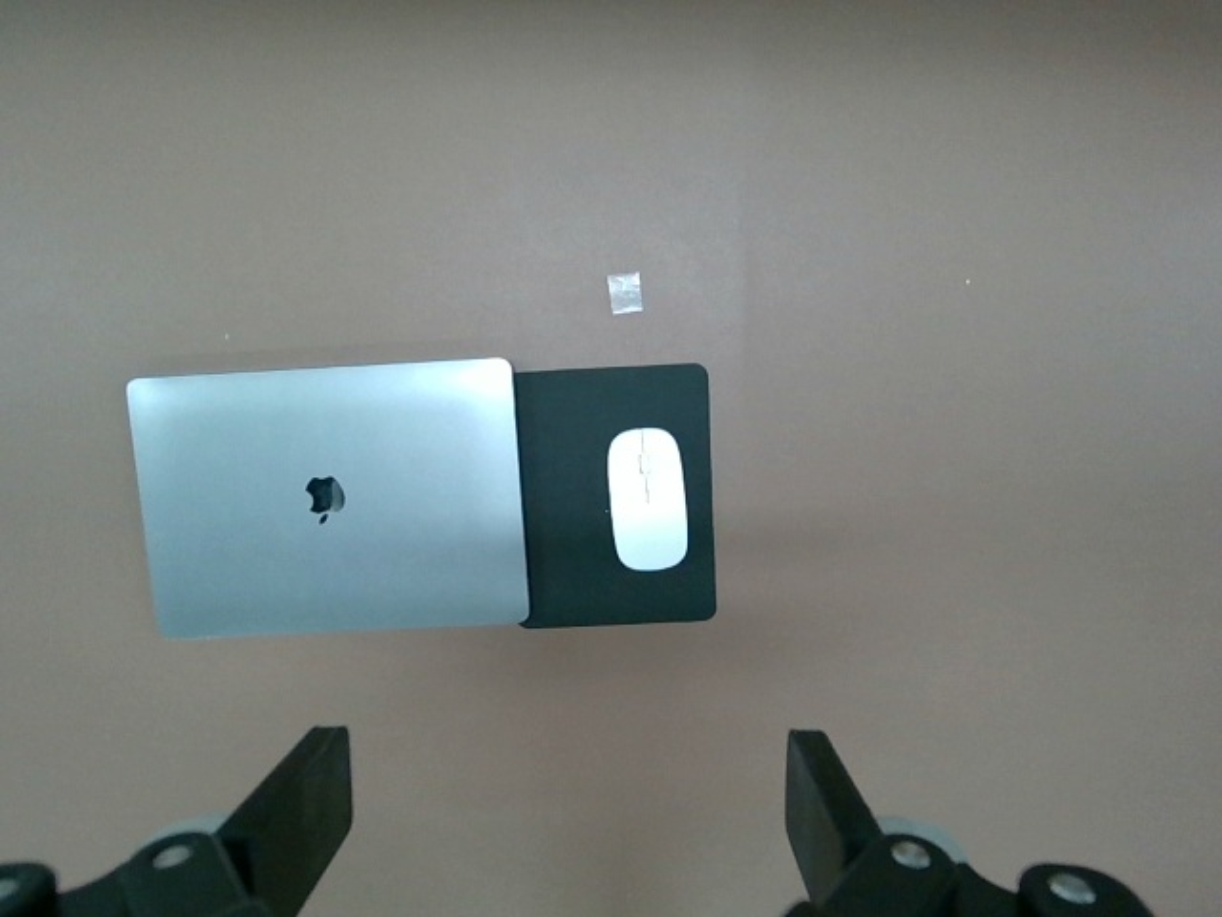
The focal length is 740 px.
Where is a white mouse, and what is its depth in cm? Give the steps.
Pixel: (642, 457)
Edges: (641, 428), (652, 569)
Size in pixels = √((652 - 641)² + (569 - 428)²) = 141 px
Physical size ≈ 11.3 cm
Distance from the camera = focal length × physical size / size in pixels = 740 × 11.3 / 141 = 59.3 cm
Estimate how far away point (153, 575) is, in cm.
59.1
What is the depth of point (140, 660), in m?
0.612
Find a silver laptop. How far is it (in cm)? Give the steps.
Pixel: (346, 497)
Edges: (142, 511), (517, 489)
Size in pixels = √((517 - 142)² + (511 - 489)²) = 376 px
Physical size ≈ 30.0 cm
Distance from the camera = focal length × physical size / size in pixels = 740 × 30.0 / 376 = 59.0 cm
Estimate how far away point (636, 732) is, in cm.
61.6
